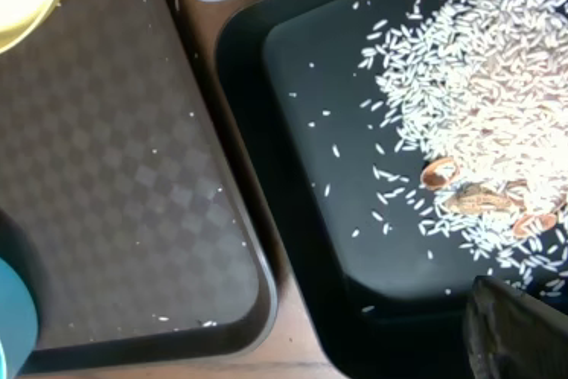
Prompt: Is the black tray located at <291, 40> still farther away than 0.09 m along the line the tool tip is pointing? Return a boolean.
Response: true

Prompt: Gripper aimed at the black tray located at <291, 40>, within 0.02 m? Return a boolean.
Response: false

